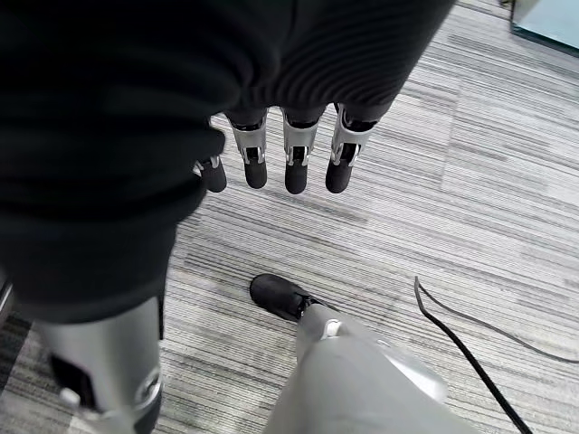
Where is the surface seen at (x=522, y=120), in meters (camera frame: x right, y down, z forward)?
(0.567, -0.252, 0.646)

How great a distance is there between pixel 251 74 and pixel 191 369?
1.867 ft

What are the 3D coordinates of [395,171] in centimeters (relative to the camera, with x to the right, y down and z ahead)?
(26.2, -12.9, 61.6)

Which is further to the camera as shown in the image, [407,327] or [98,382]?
[407,327]

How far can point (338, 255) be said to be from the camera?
1.885 ft

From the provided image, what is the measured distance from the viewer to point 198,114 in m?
0.056

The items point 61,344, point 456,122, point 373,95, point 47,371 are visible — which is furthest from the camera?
point 456,122

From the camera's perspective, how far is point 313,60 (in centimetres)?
7.0

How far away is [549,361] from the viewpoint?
536mm

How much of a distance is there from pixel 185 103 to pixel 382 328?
0.581 m

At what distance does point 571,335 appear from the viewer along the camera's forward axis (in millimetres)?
546

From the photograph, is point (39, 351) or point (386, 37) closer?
point (386, 37)

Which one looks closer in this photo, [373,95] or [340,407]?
[373,95]

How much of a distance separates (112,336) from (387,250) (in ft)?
1.903

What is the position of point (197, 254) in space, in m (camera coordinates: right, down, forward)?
(-0.154, 0.047, 0.570)

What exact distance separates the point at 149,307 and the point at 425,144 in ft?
2.306

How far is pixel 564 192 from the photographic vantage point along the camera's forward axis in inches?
24.05

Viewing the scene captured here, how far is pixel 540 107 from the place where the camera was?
654mm

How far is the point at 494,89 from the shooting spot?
66.2 centimetres

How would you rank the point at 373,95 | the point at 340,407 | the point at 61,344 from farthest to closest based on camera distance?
the point at 340,407 → the point at 373,95 → the point at 61,344

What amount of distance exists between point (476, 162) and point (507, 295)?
0.935 ft

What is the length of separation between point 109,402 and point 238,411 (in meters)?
0.533

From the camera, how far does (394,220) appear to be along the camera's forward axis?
0.592 m
